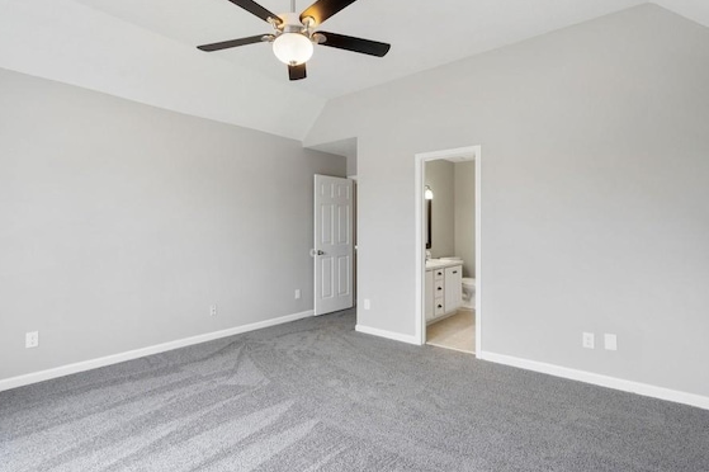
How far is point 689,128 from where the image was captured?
8.90 feet

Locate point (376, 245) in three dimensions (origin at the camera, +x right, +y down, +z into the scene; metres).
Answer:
(0.25, 0.11, 4.43)

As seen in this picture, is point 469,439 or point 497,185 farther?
point 497,185

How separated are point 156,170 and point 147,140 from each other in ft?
1.00

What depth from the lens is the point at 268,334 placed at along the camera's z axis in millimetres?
4420

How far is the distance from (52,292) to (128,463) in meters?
1.90

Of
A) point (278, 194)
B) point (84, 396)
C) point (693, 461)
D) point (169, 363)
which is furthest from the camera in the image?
point (278, 194)

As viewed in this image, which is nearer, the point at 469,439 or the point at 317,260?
the point at 469,439

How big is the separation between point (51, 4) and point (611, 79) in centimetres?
418

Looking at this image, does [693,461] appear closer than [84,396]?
Yes

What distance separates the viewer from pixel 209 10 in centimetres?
276

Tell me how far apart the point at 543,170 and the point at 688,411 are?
6.51 ft

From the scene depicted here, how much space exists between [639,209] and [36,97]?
15.9ft

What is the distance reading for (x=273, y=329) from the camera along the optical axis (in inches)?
183

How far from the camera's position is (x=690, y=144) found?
8.89 feet

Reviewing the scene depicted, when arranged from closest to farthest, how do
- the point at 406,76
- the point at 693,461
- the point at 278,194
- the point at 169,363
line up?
the point at 693,461 → the point at 169,363 → the point at 406,76 → the point at 278,194

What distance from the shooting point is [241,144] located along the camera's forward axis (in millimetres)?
4504

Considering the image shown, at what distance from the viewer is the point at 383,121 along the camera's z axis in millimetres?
4336

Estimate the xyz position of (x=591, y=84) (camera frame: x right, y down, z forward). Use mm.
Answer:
(1892, -1213, 3058)

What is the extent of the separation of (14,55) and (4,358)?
2.34 meters

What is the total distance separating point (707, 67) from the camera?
8.72ft

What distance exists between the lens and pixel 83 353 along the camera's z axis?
3.27m

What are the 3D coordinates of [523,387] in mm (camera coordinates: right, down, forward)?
(1323, 1193, 3002)
